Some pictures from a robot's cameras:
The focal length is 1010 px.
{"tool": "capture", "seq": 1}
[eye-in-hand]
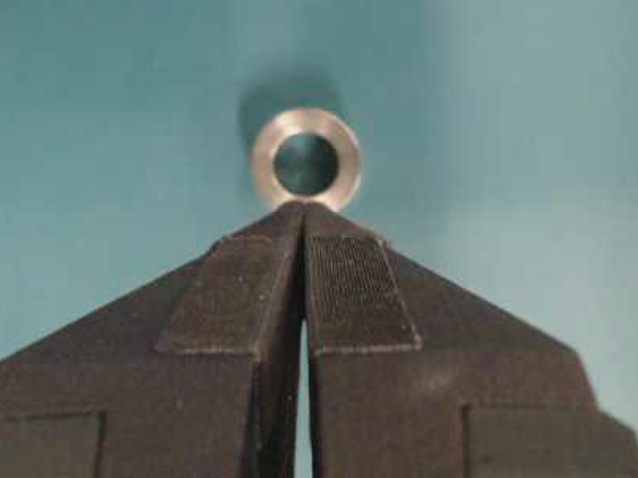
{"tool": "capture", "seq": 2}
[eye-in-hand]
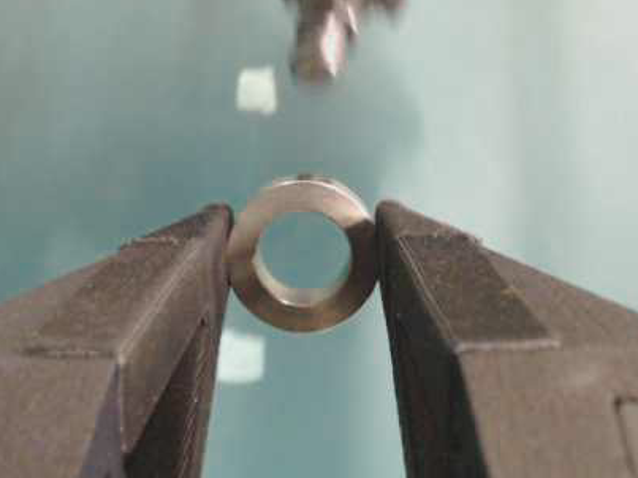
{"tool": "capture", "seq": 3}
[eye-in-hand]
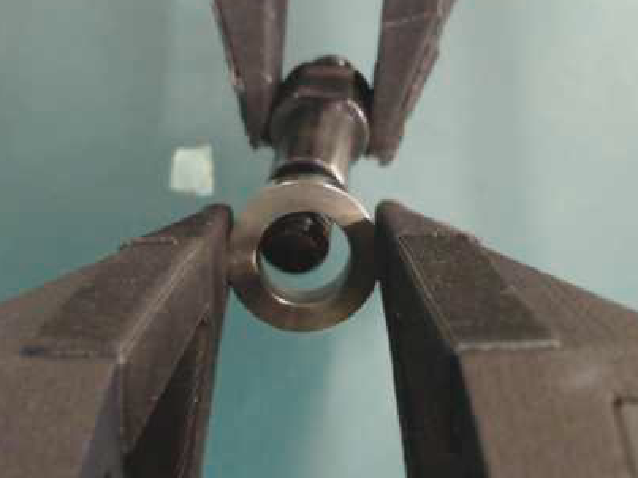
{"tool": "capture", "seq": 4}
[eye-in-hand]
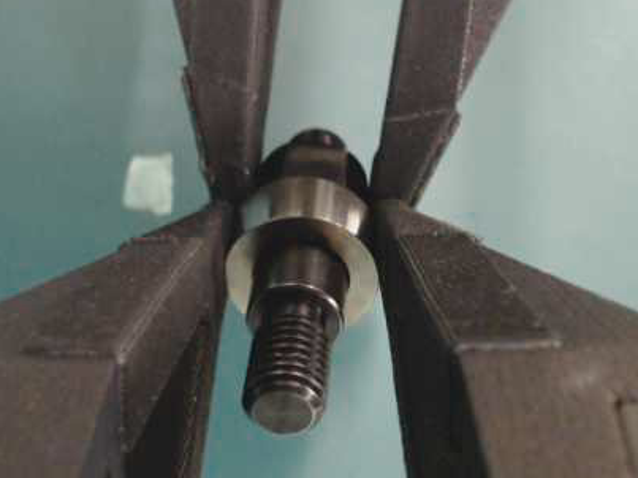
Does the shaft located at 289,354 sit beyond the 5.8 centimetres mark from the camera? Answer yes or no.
Yes
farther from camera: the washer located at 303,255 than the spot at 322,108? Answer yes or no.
No
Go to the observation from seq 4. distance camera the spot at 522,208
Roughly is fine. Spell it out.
Twenty-seven centimetres
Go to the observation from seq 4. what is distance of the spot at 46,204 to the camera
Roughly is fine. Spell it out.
Twenty-three centimetres
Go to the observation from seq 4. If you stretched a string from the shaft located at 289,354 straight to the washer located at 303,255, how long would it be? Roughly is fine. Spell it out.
Two centimetres
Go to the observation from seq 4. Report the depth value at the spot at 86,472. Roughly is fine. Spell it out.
Seven centimetres
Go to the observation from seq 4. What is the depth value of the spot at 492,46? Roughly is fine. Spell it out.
Twenty-nine centimetres
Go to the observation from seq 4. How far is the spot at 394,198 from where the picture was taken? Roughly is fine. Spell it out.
Sixteen centimetres
